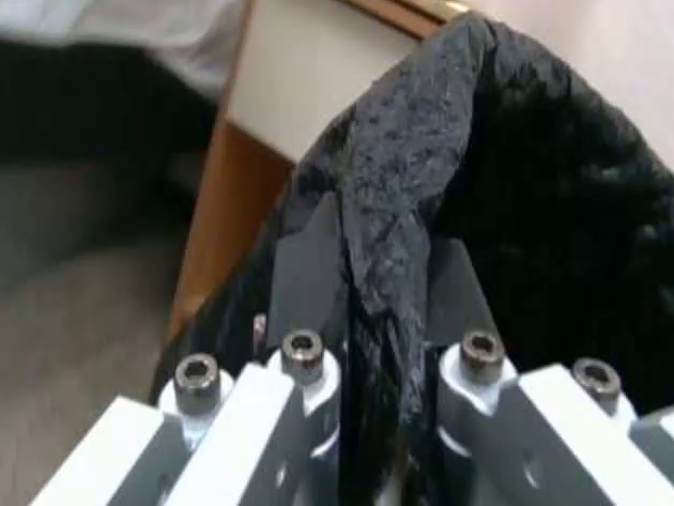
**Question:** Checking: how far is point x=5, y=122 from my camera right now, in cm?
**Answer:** In this image, the depth of point x=5, y=122 is roughly 49.7 cm.

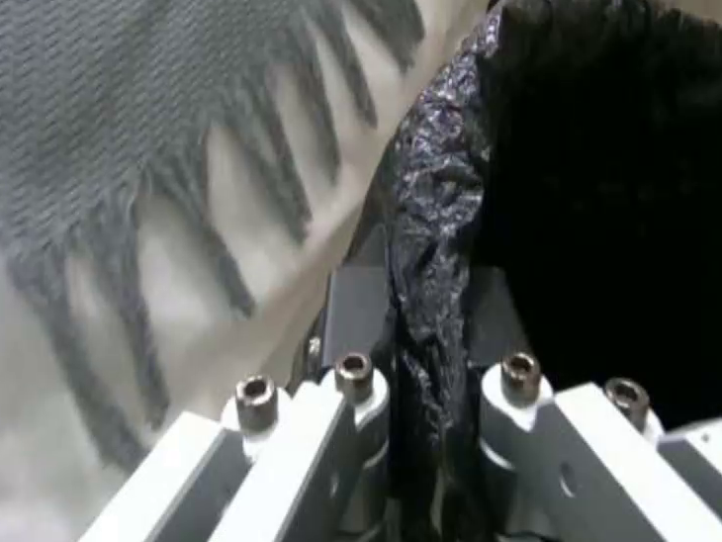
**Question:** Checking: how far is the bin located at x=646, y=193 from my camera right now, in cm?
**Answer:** In this image, the depth of the bin located at x=646, y=193 is roughly 17.5 cm.

